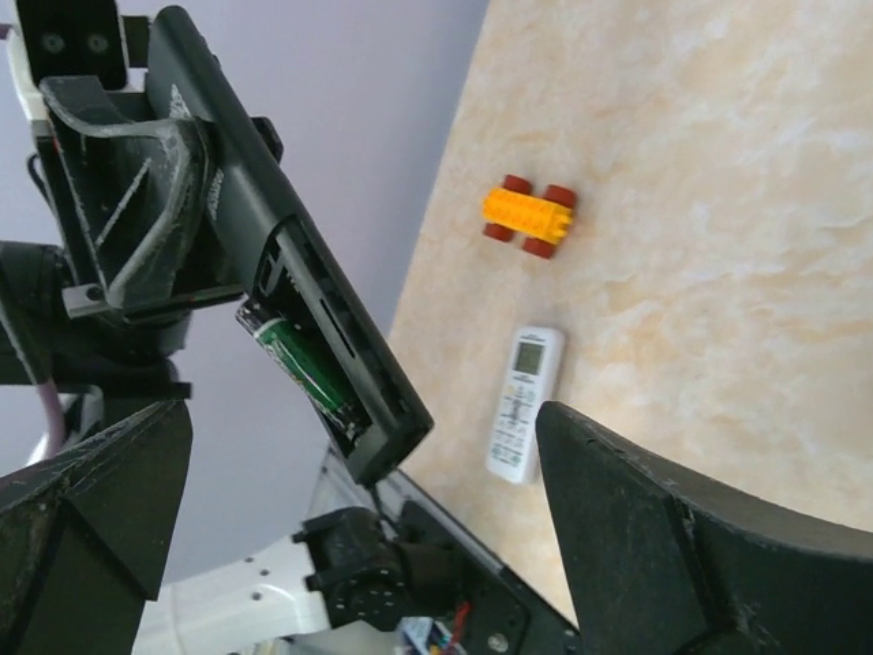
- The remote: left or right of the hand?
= right
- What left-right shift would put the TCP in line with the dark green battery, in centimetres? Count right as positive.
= -1.0
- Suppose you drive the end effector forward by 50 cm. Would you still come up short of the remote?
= No
